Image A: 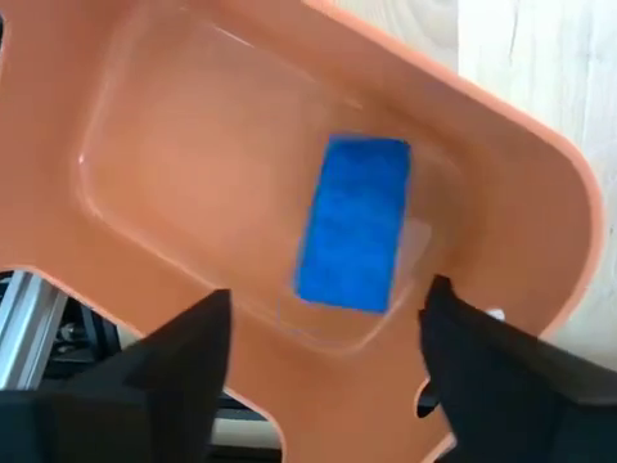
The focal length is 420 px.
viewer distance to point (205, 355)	7.9 centimeters
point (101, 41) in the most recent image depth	18.3 centimeters
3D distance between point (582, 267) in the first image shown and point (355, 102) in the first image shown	11.1 centimeters
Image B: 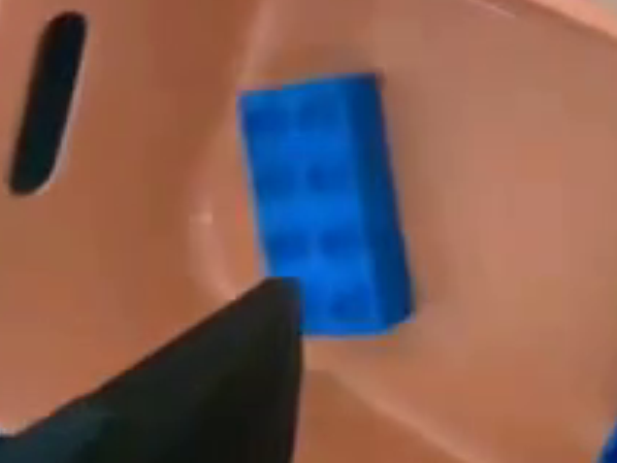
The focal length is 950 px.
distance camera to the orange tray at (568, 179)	22.3 centimeters
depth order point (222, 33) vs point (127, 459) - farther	point (222, 33)
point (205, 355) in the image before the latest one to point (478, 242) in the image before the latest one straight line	13.8 centimeters
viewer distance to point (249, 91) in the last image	26.6 centimeters
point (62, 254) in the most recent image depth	25.2 centimeters
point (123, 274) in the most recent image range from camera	26.5 centimeters
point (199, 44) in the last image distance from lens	25.1 centimeters
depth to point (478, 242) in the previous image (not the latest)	18.1 centimeters
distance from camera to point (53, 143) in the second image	24.1 centimeters
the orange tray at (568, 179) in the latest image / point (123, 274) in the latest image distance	12.3 centimeters
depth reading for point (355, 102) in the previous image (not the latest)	18.3 centimeters
